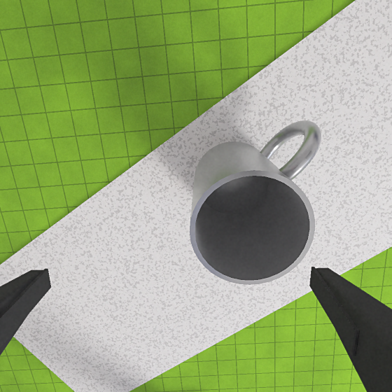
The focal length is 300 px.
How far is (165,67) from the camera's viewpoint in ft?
0.81

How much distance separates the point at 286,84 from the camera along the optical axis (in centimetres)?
24.8

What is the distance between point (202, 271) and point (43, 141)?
0.19 meters

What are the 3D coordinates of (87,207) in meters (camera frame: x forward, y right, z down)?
(0.285, -0.103, 0.010)

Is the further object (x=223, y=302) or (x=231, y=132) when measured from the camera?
(x=223, y=302)

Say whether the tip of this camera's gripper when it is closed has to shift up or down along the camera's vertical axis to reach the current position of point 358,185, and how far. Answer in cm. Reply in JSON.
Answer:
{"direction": "up", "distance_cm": 4.0}

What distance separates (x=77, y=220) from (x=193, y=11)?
209 mm

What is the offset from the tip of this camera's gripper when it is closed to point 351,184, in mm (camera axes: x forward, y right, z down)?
(159, 149, -42)

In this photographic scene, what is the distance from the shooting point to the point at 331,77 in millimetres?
246

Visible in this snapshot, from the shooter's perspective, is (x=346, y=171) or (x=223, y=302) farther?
(x=223, y=302)

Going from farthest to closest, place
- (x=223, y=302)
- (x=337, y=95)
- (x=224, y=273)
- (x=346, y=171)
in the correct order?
(x=223, y=302)
(x=346, y=171)
(x=337, y=95)
(x=224, y=273)

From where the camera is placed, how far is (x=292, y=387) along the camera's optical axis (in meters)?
0.35

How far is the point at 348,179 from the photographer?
0.27m

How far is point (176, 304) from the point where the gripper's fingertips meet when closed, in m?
0.22

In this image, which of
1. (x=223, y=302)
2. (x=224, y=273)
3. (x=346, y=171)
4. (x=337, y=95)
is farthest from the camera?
(x=223, y=302)

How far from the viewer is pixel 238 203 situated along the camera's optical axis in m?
0.28

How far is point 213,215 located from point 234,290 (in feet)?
0.32

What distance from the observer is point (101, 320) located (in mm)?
326

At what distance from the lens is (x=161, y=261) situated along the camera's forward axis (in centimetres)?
30.2

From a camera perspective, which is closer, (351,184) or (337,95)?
(337,95)

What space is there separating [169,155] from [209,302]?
0.532 ft

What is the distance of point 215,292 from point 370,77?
24.3 centimetres

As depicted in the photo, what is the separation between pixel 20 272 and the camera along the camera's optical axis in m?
0.31

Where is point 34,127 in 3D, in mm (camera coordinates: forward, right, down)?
(264, -143, -60)

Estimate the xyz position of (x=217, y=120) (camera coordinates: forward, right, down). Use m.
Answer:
(0.258, 0.019, -0.066)

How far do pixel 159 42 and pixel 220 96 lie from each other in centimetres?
6.5
